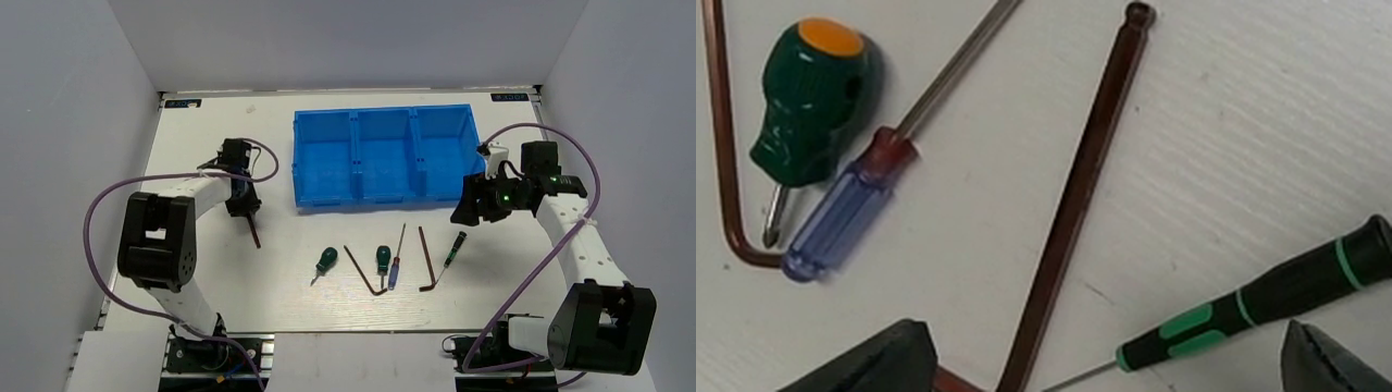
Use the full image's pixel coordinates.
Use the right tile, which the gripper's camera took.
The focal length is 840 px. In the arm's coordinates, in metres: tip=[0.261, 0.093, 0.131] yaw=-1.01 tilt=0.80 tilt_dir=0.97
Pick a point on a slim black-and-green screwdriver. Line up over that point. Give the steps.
Slim black-and-green screwdriver: at (1281, 288)
Spot straight below the gripper: (1272, 243)
Offset right in the image ≈ 0.006 m
Offset up in the image ≈ -0.011 m
Image right, in the arm's axes = (cos(yaw), sin(yaw)) = (cos(-1.01), sin(-1.01)) = (0.532, -0.847)
Image up, in the arm's axes = (-sin(yaw), cos(yaw)) = (0.847, 0.532)
Move = offset right × image right + offset up × image up = 0.006 × (0.532, -0.847) + (-0.011) × (0.847, 0.532) = (-0.006, -0.011) m
Goal = tip + move = (0.261, 0.093) + (-0.006, -0.011) = (0.255, 0.082) m
Distance to move = √((-0.006)² + (-0.011)²) = 0.013 m
Lined up before the move (within 0.02 m)? 0.013 < 0.02, so yes
